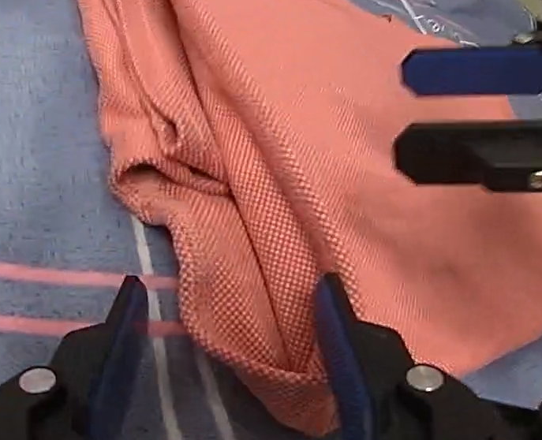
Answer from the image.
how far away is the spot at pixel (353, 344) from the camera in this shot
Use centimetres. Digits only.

9.2

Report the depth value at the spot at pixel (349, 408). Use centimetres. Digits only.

8.1

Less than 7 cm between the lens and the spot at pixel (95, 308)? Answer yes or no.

No

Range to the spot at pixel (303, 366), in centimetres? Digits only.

11.8

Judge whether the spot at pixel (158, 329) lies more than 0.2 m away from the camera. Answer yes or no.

No

